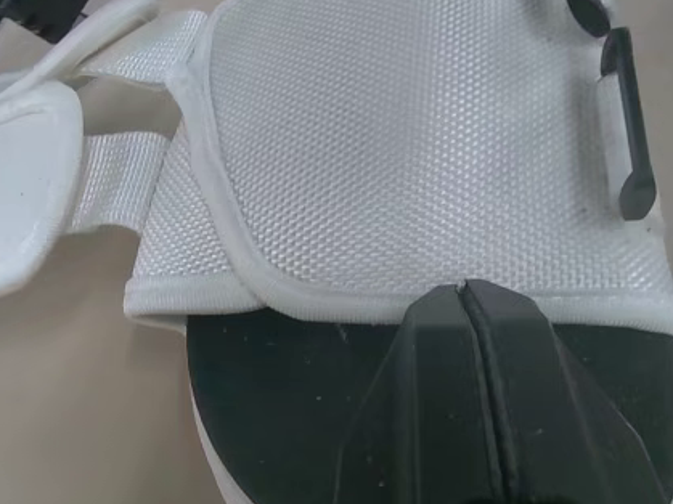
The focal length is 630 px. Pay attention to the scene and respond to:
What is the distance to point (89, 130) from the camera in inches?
7.72

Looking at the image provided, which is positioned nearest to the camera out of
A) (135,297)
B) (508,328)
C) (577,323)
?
(508,328)

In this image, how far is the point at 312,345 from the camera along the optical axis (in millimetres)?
110

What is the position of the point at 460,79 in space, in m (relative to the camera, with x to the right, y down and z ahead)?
(0.024, -0.034, 0.123)

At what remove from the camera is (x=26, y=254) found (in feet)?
0.524

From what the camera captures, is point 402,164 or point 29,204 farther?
point 29,204

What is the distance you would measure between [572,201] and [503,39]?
0.132 ft

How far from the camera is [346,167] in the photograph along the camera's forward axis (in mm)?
123

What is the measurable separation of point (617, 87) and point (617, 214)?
2.3 centimetres

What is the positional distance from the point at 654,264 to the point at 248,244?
0.072 metres

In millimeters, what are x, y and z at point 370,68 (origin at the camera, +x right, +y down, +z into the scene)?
(7, -38, 134)

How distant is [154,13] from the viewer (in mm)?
179

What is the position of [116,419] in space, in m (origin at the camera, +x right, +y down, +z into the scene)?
(-0.049, 0.038, 0.145)

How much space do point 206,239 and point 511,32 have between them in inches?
2.91

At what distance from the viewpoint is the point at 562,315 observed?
9.7cm

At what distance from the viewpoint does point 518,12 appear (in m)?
0.129

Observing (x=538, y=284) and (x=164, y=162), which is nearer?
(x=538, y=284)

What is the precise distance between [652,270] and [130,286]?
0.101m

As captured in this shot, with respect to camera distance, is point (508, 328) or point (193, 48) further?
point (193, 48)

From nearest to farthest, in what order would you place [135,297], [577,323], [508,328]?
[508,328], [577,323], [135,297]

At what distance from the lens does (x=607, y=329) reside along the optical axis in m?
0.098

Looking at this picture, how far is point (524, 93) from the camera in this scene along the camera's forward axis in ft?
0.388
